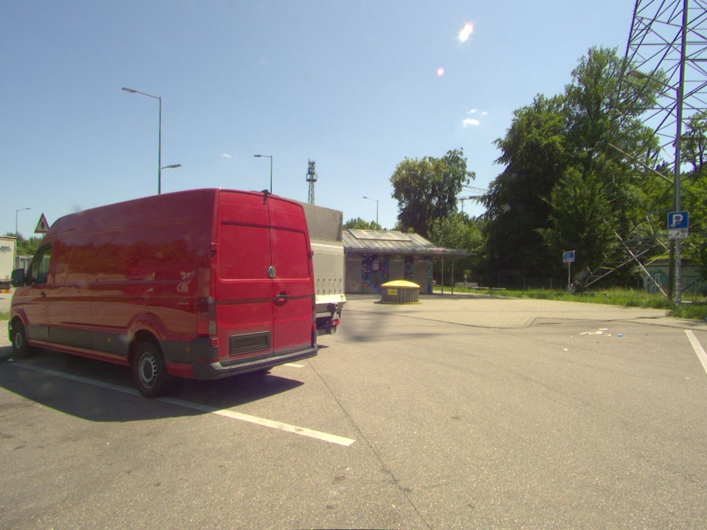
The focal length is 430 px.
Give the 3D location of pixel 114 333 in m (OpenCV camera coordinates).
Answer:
(-3.25, 0.89, 5.81)

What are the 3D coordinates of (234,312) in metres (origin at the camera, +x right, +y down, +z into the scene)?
(-1.39, 0.53, 5.03)

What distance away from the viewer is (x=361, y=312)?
17857 millimetres

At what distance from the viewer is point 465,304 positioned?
855 inches

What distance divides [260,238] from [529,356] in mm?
5608

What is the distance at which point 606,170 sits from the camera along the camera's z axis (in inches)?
1687

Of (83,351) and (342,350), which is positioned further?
(342,350)

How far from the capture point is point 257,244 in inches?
211

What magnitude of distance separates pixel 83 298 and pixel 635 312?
63.3 feet

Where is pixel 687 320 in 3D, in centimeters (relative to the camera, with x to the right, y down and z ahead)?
(1114, 180, 1468)

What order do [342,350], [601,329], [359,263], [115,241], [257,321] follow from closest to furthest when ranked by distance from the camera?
1. [257,321]
2. [115,241]
3. [342,350]
4. [601,329]
5. [359,263]

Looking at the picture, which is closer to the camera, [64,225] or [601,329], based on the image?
[64,225]

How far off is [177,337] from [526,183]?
53.2 meters

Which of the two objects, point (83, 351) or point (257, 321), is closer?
point (257, 321)

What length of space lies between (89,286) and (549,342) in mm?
9237

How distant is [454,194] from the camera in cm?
6438

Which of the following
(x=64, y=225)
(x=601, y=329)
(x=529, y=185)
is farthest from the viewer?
(x=529, y=185)

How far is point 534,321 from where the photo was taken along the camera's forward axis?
48.0ft

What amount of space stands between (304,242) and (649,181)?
60.2 m

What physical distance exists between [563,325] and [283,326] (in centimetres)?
1085

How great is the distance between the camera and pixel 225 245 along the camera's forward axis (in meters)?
4.99

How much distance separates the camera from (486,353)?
854 cm

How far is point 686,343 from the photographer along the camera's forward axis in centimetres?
986
